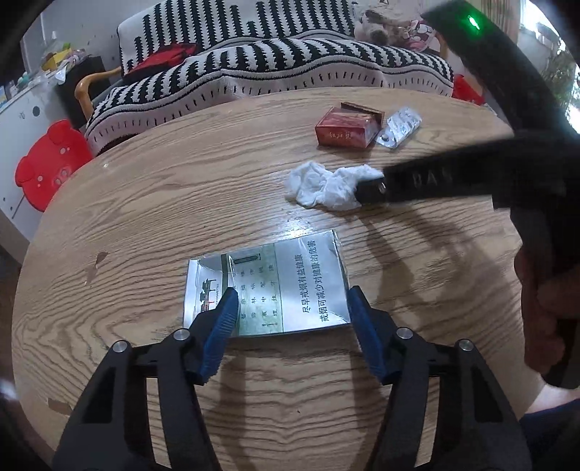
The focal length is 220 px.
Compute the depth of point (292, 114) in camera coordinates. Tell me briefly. Point (292, 114) sits about 286 mm away.
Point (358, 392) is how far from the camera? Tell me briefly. Its depth is about 104 mm.
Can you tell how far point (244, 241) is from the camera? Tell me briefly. Roughly 169 mm from the viewpoint.
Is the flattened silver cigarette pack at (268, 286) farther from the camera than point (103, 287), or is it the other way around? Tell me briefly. Farther: point (103, 287)
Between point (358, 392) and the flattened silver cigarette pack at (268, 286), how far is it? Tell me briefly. About 86 mm.
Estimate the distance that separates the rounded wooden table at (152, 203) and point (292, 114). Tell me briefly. About 220 mm.
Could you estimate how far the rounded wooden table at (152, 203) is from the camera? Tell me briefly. The rounded wooden table at (152, 203) sits about 204 mm away.
